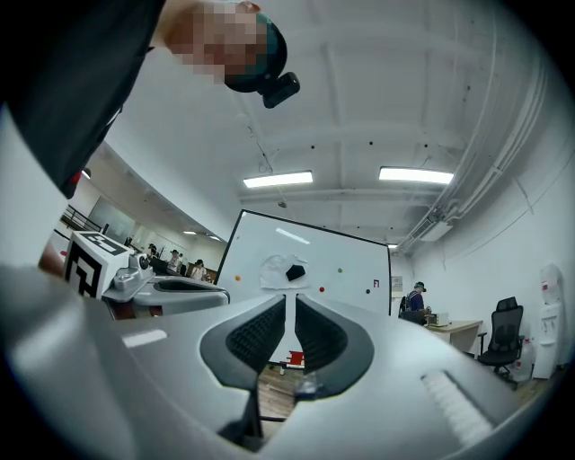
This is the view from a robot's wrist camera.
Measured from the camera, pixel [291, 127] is 204.3 cm away.
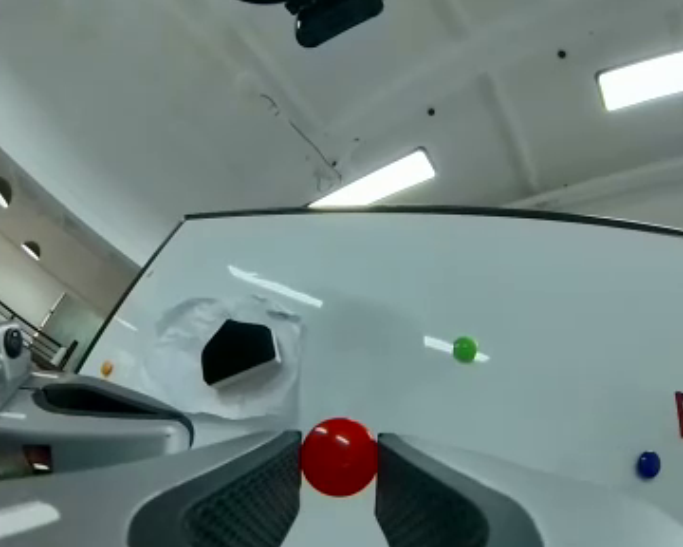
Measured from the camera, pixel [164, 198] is 255.2 cm away.
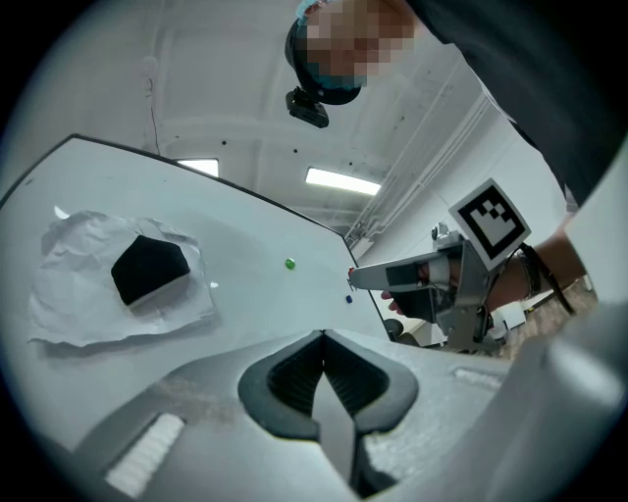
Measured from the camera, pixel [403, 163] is 220.3 cm away.
